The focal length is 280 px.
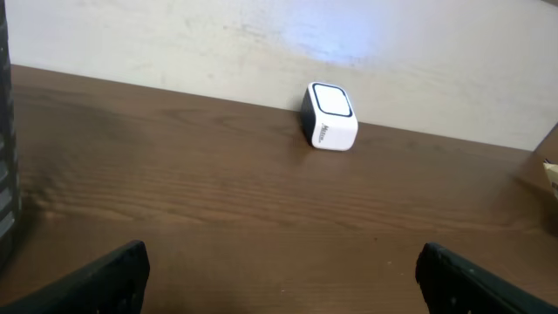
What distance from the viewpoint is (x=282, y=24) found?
1.731 ft

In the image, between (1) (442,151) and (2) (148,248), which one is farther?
(1) (442,151)

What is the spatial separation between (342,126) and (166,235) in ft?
1.099

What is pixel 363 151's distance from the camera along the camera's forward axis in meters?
0.562

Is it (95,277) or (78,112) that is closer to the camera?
(95,277)

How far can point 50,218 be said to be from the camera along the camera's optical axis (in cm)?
26.4

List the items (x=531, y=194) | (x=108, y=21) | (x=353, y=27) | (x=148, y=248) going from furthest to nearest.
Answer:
1. (x=531, y=194)
2. (x=353, y=27)
3. (x=108, y=21)
4. (x=148, y=248)

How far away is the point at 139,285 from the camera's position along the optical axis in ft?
0.300

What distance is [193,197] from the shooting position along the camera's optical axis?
13.33 inches

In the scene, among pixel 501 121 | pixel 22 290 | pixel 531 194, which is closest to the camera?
pixel 22 290

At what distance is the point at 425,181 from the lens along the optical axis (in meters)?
0.530

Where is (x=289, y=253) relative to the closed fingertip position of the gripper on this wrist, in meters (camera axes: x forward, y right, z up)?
(0.213, 0.011, -0.071)

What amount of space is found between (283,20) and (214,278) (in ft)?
1.496

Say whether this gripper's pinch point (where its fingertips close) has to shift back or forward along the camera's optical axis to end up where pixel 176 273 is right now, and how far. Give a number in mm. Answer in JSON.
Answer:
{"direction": "forward", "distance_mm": 160}

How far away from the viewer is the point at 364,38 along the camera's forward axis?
570 millimetres

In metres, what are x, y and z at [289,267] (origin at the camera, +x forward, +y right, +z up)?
(0.295, 0.009, -0.115)

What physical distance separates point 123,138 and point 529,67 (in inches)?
35.10

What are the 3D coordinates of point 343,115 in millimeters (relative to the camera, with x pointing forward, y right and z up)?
(509, 113, 75)

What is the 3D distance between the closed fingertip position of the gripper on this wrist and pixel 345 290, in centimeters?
23.1

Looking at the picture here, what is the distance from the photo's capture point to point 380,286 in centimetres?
30.5

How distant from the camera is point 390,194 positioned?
1.509 ft

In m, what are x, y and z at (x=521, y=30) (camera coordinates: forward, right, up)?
(0.621, 0.534, 0.282)

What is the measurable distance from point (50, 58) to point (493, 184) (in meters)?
0.897

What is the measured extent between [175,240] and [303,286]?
0.446 feet

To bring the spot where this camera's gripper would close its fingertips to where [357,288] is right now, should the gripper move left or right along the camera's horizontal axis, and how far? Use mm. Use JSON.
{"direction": "right", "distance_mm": 81}

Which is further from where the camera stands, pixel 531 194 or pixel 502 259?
pixel 531 194

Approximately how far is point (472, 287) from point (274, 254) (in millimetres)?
253
